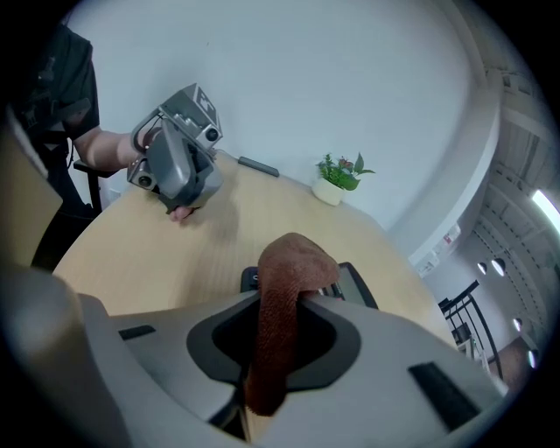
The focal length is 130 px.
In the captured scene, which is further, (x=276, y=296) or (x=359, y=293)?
(x=359, y=293)

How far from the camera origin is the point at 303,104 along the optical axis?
39.8cm

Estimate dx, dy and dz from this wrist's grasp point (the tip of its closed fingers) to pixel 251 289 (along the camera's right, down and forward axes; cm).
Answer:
(-2.1, 1.4, 1.8)

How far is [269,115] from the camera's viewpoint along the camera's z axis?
0.41m

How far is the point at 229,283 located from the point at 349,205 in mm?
754

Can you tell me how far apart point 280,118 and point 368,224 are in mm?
617

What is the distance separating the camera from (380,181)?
0.65 meters

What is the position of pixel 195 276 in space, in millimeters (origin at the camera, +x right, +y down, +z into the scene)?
(-88, 57, 121)

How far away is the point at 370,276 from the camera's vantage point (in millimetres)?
253

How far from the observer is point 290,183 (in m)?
0.50

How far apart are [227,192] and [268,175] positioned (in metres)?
0.23

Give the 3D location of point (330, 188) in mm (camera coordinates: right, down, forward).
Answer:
(197, -131, 475)

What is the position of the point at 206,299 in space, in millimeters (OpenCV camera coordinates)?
(-70, 75, 109)

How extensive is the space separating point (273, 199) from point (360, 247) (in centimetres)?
28.4

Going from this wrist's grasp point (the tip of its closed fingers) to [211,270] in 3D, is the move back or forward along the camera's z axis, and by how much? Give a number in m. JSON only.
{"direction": "forward", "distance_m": 0.027}

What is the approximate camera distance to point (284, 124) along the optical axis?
442mm

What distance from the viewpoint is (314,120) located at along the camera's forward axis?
43.9cm

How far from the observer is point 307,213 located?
0.36 metres

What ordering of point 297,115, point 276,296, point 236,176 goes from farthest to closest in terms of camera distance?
1. point 297,115
2. point 236,176
3. point 276,296

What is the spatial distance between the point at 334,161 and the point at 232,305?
1.741 ft

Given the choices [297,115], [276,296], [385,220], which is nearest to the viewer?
[276,296]

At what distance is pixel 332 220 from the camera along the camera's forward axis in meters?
0.40

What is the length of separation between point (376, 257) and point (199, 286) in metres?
0.44

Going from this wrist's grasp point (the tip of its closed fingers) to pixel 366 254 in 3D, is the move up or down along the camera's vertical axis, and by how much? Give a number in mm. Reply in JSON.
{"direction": "down", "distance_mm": 35}

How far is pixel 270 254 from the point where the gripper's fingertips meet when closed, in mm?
26

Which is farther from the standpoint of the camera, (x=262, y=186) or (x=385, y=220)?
(x=385, y=220)

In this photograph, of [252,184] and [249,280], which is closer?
[249,280]
